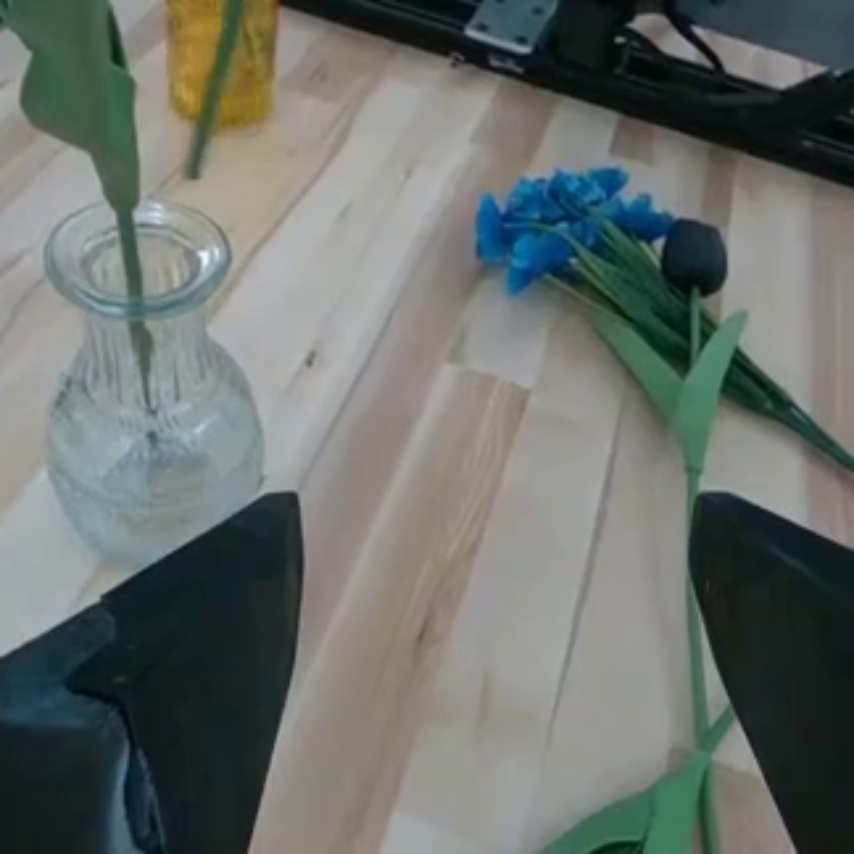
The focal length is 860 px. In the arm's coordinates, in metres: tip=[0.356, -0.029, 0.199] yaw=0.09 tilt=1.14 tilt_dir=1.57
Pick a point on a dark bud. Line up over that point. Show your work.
Dark bud: pixel (699, 251)
Where the gripper would land: below the image
Offset right in the image ≈ 0.168 m
Offset up in the image ≈ 0.306 m
Image right, in the arm's axes = (cos(yaw), sin(yaw)) = (cos(0.09), sin(0.09)) = (0.996, 0.090)
Image up, in the arm's axes = (-sin(yaw), cos(yaw)) = (-0.090, 0.996)
Move = offset right * image right + offset up * image up = 0.168 * (0.996, 0.090) + 0.306 * (-0.090, 0.996) = (0.140, 0.320) m
Goal = tip + move = (0.356, -0.029) + (0.140, 0.320) = (0.496, 0.291) m
Distance to move = sqrt(0.140^2 + 0.320^2) = 0.349 m
Already lined up (within 0.02 m)? 0.349 >= 0.02, so no
